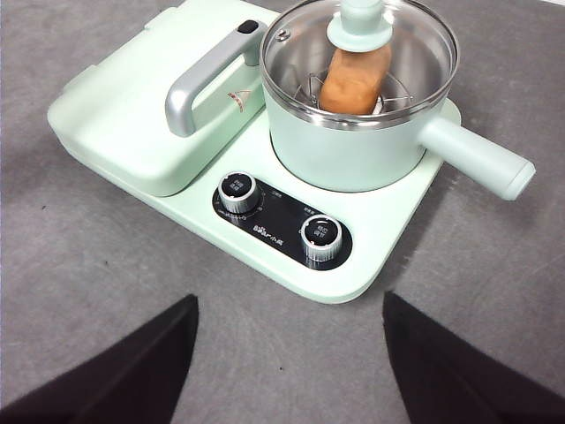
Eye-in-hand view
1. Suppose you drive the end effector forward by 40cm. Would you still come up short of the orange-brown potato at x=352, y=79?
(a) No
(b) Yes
a
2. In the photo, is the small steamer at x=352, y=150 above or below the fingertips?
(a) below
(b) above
b
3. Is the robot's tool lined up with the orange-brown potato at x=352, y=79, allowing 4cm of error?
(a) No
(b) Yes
a
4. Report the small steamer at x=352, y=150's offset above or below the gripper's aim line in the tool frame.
0.5cm up
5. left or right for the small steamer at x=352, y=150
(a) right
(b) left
a
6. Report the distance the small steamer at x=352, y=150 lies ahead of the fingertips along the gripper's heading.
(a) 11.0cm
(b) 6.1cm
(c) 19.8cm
c
